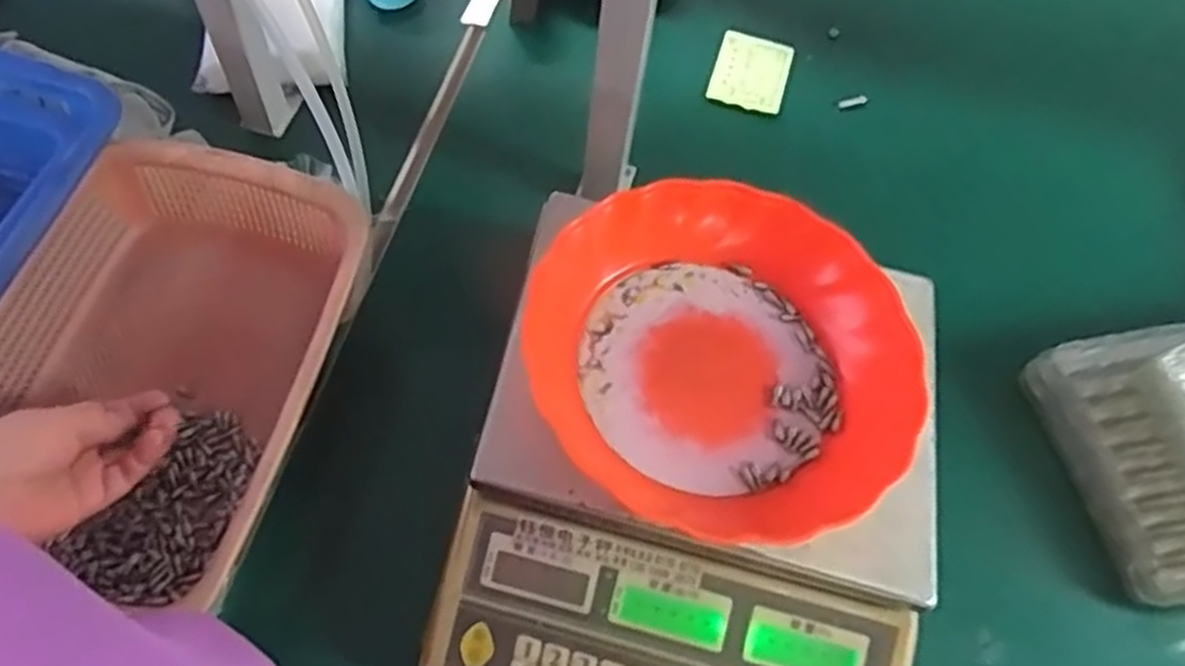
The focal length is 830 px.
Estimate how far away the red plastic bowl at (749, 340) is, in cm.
47.0
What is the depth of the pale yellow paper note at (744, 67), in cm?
76.9
